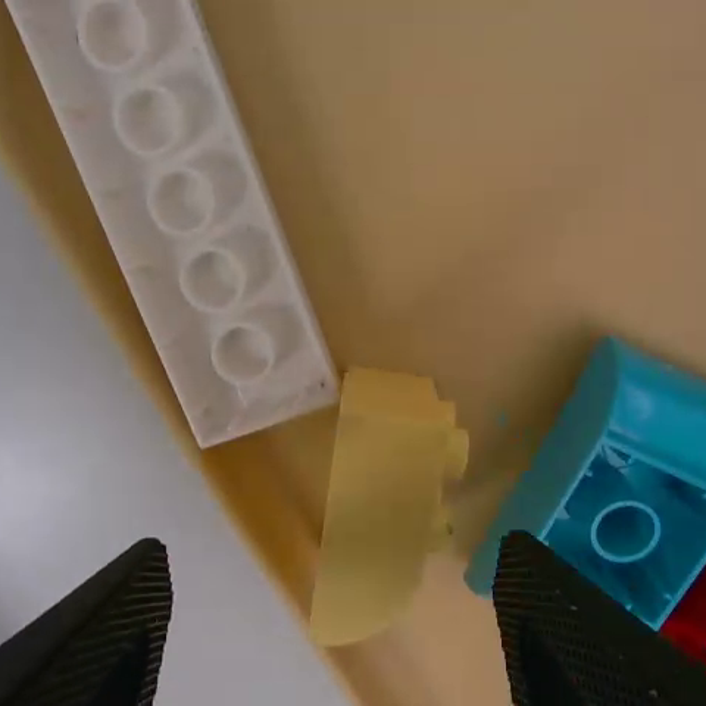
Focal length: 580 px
How wide does the small yellow brick at (380,502) measure? No need to be exact. Use a full sentence.
The real-world width of the small yellow brick at (380,502) is close to 0.02 m.
How far does the camera sit from the white brick at (175,197)? No need to be exact. Use a full sentence.
The image puts the white brick at (175,197) at a depth of 0.11 m.
I want to know how far the teal brick at (628,486) is from the camera. No need to be exact. Use a full sentence.
Along the camera's viewing axis, the teal brick at (628,486) is 0.11 m out.
What is the length of the small yellow brick at (380,502) at its widest or tallest, whichever is longer? No need to be exact. Use a full sentence.
The length of the small yellow brick at (380,502) is about 0.05 m.
What is the true 3D distance from the white brick at (175,197) to the teal brick at (628,486)? No need to be exact. Use a full sentence.
A straight line from the white brick at (175,197) to the teal brick at (628,486) would be 0.11 m long.
